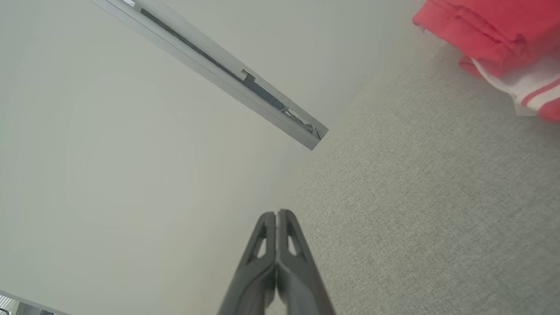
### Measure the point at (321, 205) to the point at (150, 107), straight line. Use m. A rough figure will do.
around 0.53 meters

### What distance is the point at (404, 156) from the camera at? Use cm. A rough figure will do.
around 26 centimeters

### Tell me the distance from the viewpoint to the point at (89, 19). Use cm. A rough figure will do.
around 62 centimeters

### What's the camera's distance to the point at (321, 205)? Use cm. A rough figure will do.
around 33 centimeters

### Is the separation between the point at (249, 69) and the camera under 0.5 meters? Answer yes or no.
no

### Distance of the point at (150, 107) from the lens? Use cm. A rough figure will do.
around 69 centimeters

